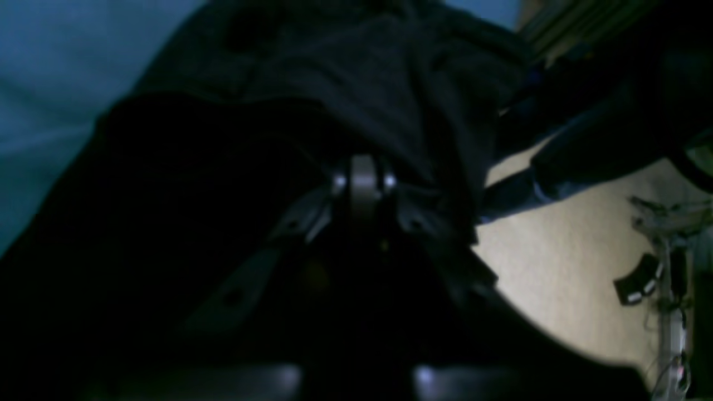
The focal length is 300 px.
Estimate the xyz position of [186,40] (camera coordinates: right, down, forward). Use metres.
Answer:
(-0.095, -0.088, 0.163)

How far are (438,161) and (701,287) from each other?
2288 millimetres

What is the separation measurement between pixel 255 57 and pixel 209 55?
25mm

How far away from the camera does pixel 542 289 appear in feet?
4.215

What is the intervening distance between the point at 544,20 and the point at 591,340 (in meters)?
1.348

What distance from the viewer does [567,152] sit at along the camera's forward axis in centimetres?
75.0

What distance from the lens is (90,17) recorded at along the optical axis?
16.0 centimetres

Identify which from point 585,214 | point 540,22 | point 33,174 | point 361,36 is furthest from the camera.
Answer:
point 585,214

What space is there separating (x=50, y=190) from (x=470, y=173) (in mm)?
228

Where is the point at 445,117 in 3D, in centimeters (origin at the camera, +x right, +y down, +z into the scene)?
(5.8, -6.0, 21.2)

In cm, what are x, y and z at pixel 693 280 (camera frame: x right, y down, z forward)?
(175.8, 41.1, 156.9)

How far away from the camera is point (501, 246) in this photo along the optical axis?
1267 millimetres

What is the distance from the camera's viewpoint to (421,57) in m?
0.219

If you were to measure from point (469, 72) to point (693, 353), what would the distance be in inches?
81.48

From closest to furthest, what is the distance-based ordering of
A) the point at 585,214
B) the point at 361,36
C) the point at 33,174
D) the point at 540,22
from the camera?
the point at 33,174
the point at 361,36
the point at 540,22
the point at 585,214

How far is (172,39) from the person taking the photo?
162mm

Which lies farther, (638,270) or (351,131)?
(638,270)

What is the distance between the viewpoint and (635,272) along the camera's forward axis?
151.6cm

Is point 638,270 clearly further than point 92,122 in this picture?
Yes

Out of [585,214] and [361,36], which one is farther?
[585,214]

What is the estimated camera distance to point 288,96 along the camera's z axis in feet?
0.517

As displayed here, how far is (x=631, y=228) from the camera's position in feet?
5.289

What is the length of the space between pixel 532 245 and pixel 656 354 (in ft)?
2.777
